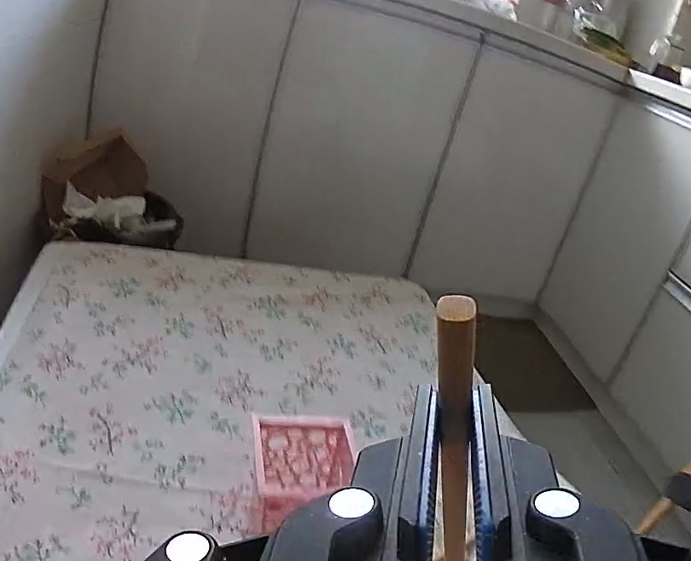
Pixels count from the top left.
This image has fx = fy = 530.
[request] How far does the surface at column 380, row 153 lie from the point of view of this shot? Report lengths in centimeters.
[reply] I'd estimate 110 centimeters.
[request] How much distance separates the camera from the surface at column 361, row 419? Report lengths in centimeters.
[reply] Approximately 53 centimeters.
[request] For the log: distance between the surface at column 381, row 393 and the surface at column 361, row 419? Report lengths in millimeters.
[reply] Approximately 53 millimeters.
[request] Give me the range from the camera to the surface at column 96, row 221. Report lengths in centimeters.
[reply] About 77 centimeters.
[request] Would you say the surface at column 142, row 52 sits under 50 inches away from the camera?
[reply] Yes.
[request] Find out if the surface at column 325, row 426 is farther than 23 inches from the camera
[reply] No.
